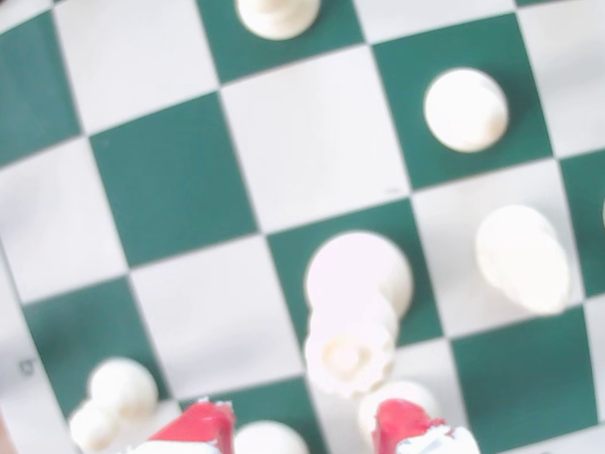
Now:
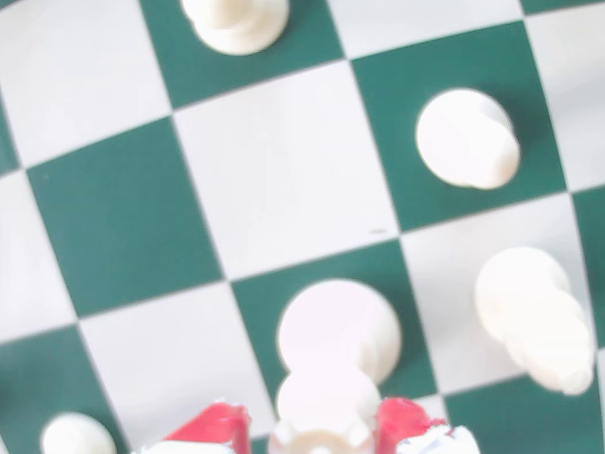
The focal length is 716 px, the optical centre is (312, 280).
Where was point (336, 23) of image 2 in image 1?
[359, 13]
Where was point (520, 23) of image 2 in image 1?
[513, 14]
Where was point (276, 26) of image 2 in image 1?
[309, 15]
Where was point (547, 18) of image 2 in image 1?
[536, 9]
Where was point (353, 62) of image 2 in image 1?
[373, 47]
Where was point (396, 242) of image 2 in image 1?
[407, 200]
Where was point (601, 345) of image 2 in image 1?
[588, 295]
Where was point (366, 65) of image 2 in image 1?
[384, 49]
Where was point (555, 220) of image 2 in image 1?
[545, 183]
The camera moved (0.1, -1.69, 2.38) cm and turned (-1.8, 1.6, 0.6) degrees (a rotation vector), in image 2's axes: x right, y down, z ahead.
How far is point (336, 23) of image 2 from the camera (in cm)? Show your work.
Match in image 1: (359, 13)
Lens distortion: too large to triangulate
Depth ≈ 13.3 cm
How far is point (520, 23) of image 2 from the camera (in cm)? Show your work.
Match in image 1: (513, 14)
Lens distortion: too large to triangulate
Depth ≈ 13.0 cm
